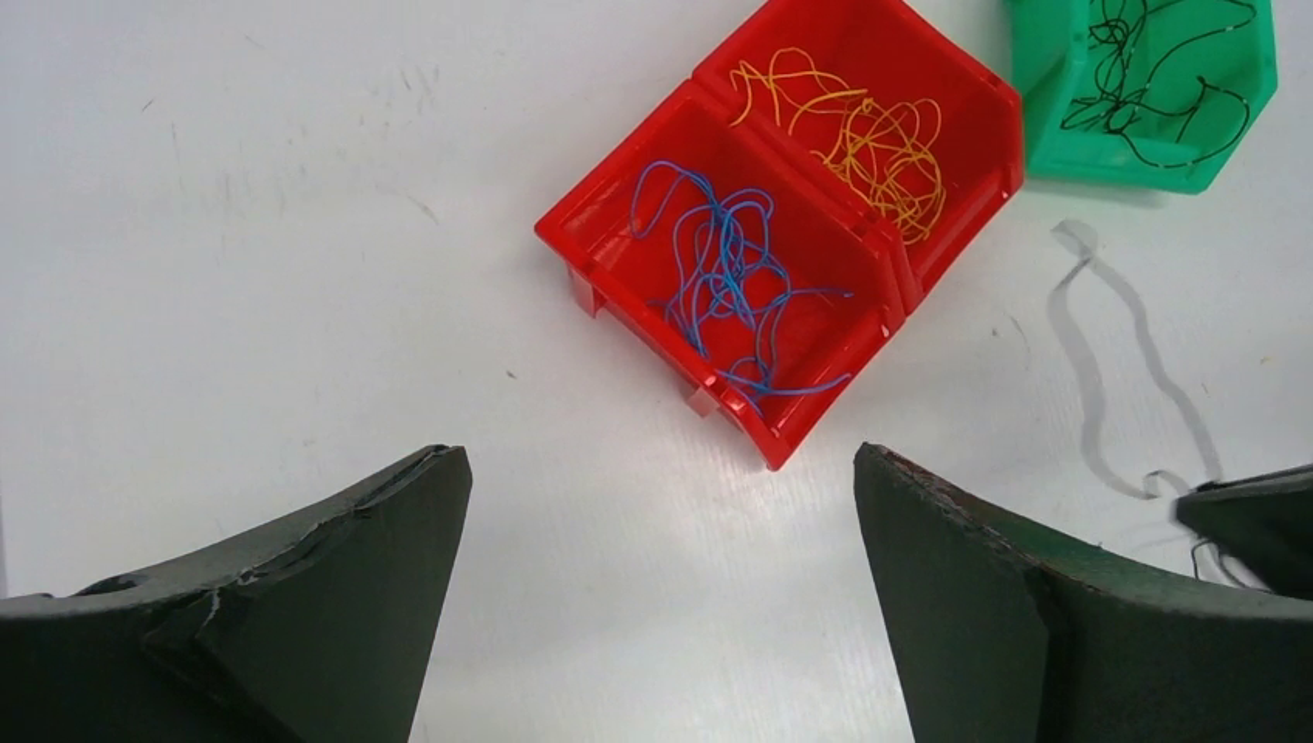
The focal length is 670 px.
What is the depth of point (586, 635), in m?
0.38
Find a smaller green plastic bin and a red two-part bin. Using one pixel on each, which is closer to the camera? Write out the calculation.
Smaller green plastic bin: pixel (1123, 62), depth ≈ 45.9 cm
Red two-part bin: pixel (867, 39), depth ≈ 39.9 cm
Comparison: 39.9 < 45.9
Answer: red two-part bin
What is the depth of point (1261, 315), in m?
0.44
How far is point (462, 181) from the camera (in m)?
0.42
